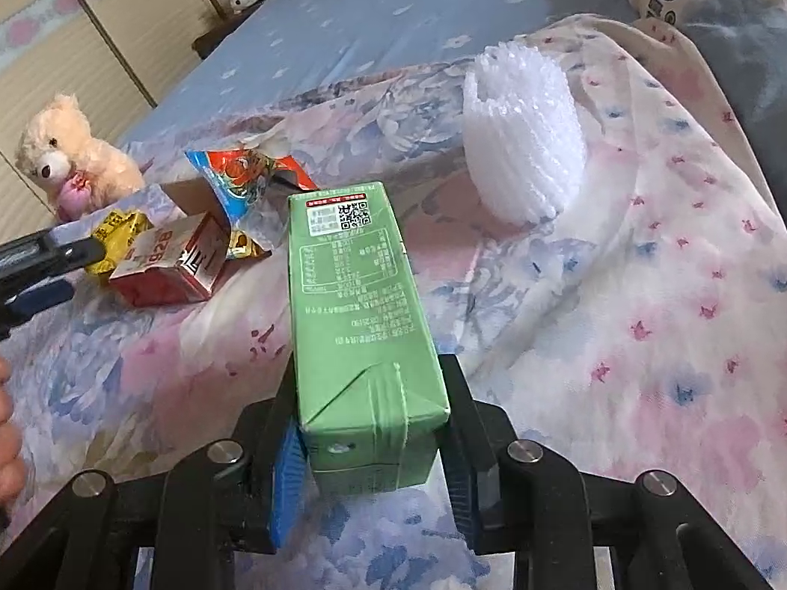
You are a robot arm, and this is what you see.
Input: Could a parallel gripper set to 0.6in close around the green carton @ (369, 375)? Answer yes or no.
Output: No
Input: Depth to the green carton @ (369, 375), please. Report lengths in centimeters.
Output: 9.7cm
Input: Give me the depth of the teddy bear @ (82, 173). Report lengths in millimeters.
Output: 529mm
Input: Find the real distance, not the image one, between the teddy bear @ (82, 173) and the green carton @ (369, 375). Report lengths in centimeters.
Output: 59.3cm
